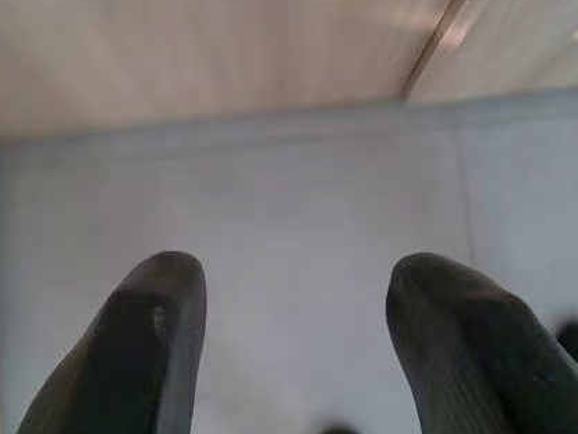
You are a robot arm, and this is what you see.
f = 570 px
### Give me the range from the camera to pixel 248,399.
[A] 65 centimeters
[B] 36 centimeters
A

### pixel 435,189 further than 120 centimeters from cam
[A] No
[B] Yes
A

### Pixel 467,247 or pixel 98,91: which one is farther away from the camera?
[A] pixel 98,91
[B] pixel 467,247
B

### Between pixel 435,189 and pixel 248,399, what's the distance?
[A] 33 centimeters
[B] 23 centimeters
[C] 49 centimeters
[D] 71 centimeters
A

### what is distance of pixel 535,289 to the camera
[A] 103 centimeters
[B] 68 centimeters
B

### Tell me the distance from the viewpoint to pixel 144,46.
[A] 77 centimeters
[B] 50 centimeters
B

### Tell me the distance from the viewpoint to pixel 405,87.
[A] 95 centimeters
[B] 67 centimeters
B

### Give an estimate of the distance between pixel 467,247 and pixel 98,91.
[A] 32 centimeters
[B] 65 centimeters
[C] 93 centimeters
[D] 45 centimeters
D

